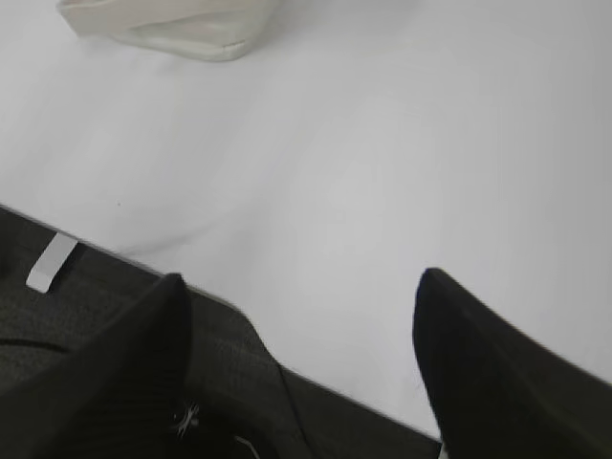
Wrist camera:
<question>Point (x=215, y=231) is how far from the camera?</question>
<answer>31.8 centimeters</answer>
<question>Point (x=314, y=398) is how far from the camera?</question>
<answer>85.8 centimeters</answer>
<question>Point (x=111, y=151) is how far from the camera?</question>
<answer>35.0 centimeters</answer>
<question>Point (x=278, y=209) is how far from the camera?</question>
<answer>32.1 centimeters</answer>
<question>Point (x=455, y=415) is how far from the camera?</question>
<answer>9.4 centimeters</answer>
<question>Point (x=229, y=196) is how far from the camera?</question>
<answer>32.8 centimeters</answer>
